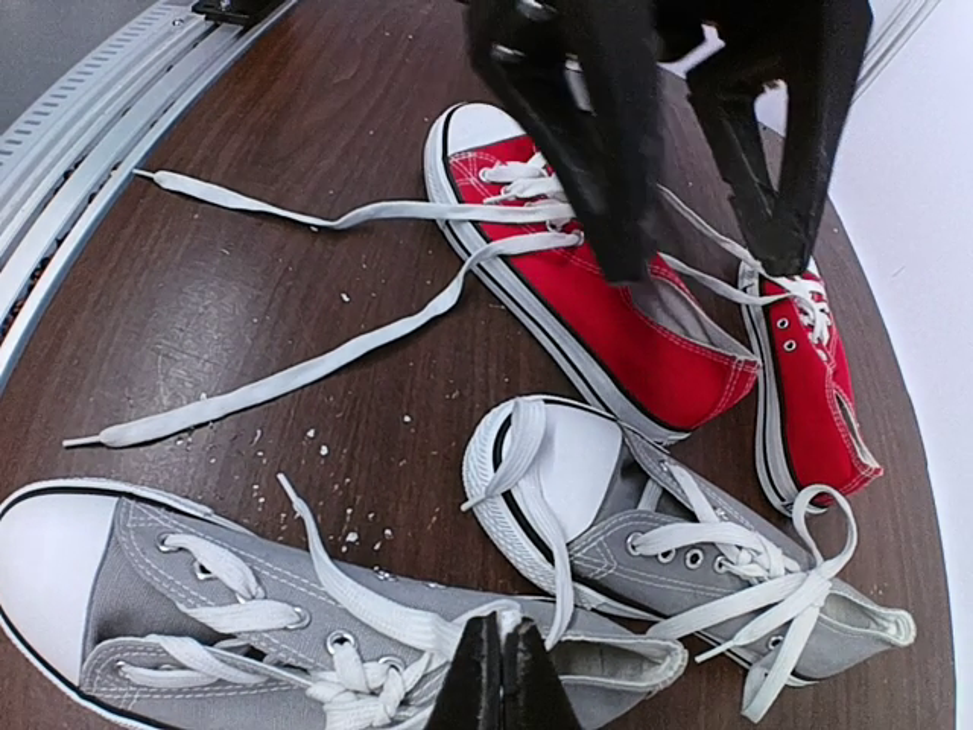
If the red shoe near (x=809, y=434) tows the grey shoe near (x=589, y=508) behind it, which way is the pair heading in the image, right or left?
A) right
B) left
A
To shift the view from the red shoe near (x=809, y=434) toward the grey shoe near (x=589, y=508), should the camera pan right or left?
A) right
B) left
B
